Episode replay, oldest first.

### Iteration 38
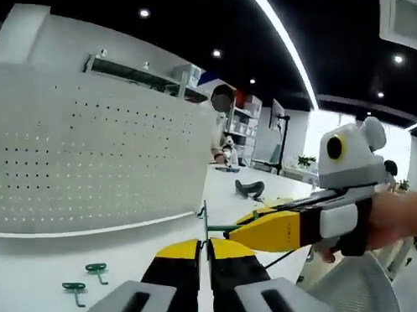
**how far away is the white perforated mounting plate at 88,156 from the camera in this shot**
That's 32.2 cm.

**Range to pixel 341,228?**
It's 9.2 cm away.

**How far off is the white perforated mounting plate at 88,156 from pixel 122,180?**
The distance is about 10.8 cm.

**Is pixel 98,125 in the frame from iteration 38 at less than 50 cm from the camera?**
yep


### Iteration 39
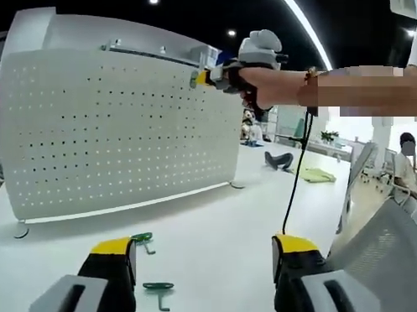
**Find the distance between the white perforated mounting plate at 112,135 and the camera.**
Around 34.4 cm.

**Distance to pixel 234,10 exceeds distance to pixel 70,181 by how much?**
The gap is 205.6 cm.

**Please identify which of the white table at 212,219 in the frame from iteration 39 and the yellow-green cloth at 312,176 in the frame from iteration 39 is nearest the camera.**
Looks like the white table.


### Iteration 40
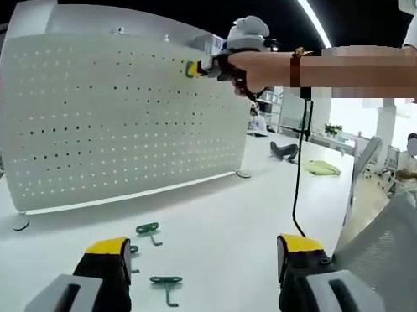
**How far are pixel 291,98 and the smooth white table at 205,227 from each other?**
I get 511.6 cm.

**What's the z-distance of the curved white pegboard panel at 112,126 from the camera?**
Around 32.5 cm.

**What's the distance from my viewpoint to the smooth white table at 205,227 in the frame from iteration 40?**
It's roughly 33.7 cm from the lens.

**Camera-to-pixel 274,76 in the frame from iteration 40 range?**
Around 22.7 cm.

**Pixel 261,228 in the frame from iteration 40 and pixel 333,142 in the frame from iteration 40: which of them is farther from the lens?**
I think pixel 333,142 in the frame from iteration 40.

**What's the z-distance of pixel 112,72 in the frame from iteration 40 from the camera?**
28.8 cm from the camera.

